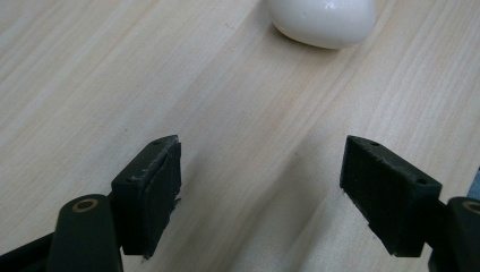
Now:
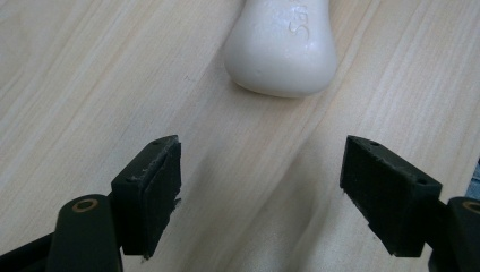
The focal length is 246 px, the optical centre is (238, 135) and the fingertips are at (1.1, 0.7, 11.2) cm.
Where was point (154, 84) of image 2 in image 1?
[193, 27]
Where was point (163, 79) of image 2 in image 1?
[202, 24]
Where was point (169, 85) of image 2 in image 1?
[208, 30]
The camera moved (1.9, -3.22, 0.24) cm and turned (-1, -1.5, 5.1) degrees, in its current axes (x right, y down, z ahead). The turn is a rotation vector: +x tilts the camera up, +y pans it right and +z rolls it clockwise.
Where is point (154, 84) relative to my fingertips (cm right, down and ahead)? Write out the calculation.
Same point in image 1: (193, 27)
Lens distortion: small
Corrected for the turn = (193, 27) rotated by (1, 1.5, -5.1) degrees = (190, 27)
Disparity in y = 27 - 84 = -57 px
Pixels from centre = 27 - 135 = -108 px
Depth = (focal length * move down - pixels from centre * move ahead) / disparity = (246 * (-3.22) - (-108) * 0.24) / (-57) = (-792.12 - (-25.92)) / (-57) = -766.2 / (-57) = 13.4 cm
Right of the camera = (x - centre x) * depth / focal length = (154 - 238) * 13.4 / 246 = -4.6 cm
Down from the camera = (y - centre y) * depth / focal length = (84 - 135) * 13.4 / 246 = -2.8 cm
Offset = (right, down, depth) - fingertips = (-4.6, -2.8, 13.4) - (1.1, 0.7, 11.2) = (-5.7, -3.5, 2.2) cm
Is that point where the fingertips would close? no
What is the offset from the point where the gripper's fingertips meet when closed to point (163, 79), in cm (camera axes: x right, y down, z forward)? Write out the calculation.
Same point in image 1: (202, 24)
Lens distortion: small
Corrected for the turn = (202, 24) rotated by (1, 1.5, -5.1) degrees = (198, 23)
Disparity in y = 23 - 79 = -56 px
Pixels from centre = 23 - 135 = -112 px
Depth = (focal length * move down - pixels from centre * move ahead) / disparity = (246 * (-3.22) - (-112) * 0.24) / (-56) = (-792.12 - (-26.88)) / (-56) = -765.24 / (-56) = 13.7 cm
Right of the camera = (x - centre x) * depth / focal length = (163 - 238) * 13.7 / 246 = -4.2 cm
Down from the camera = (y - centre y) * depth / focal length = (79 - 135) * 13.7 / 246 = -3.1 cm
Offset = (right, down, depth) - fingertips = (-4.2, -3.1, 13.7) - (1.1, 0.7, 11.2) = (-5.3, -3.8, 2.5) cm
Is that point where the fingertips would close? no
